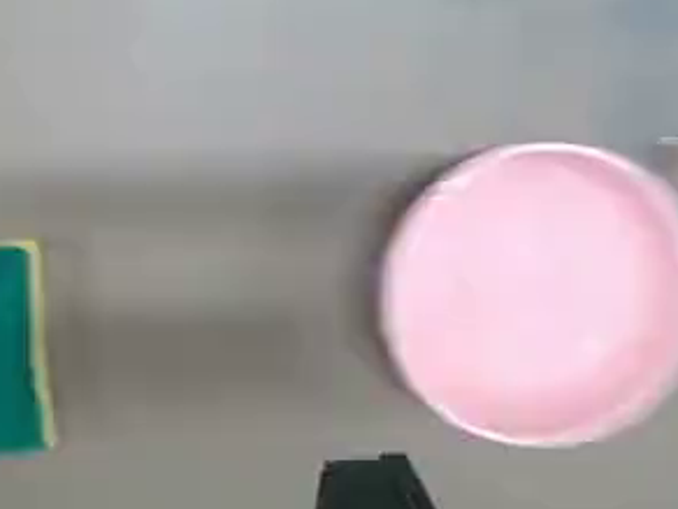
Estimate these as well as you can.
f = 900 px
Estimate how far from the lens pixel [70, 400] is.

About 45.2 centimeters

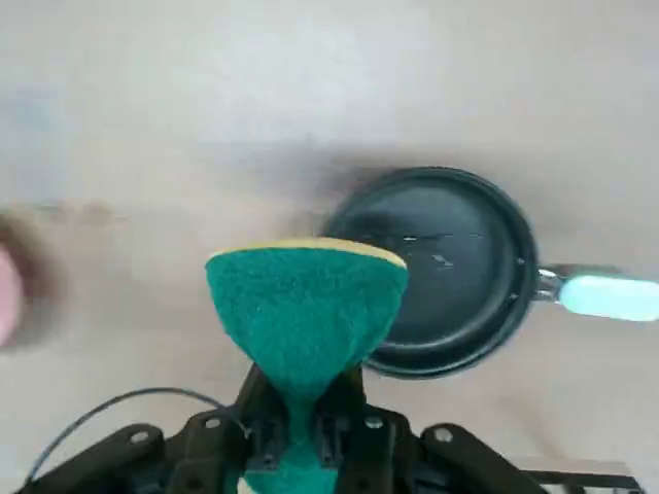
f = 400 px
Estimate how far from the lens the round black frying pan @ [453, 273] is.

About 30.8 centimeters

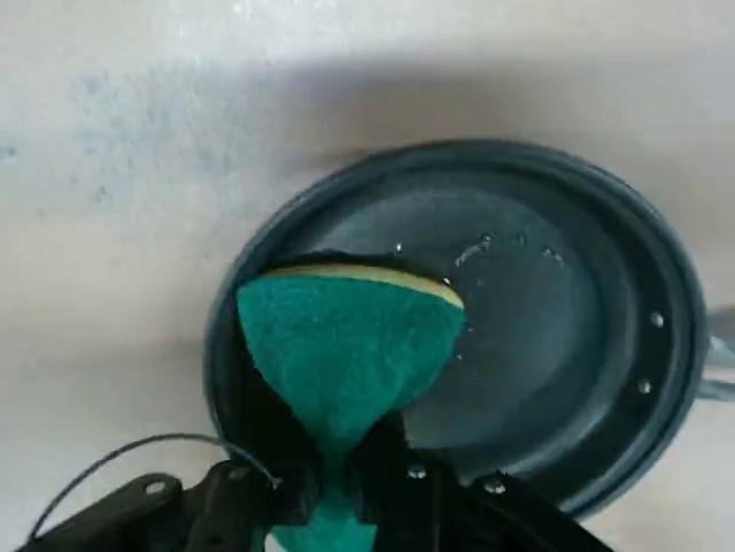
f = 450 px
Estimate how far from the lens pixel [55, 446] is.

About 19.8 centimeters

